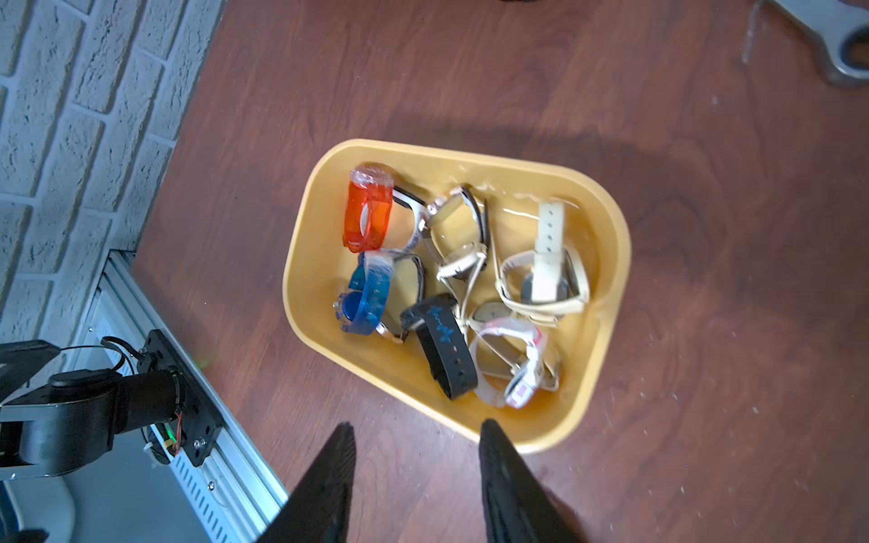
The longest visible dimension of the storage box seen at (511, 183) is 24.6 centimetres.
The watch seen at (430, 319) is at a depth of 20.9 centimetres.
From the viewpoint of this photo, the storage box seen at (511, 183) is 21.3 centimetres away.
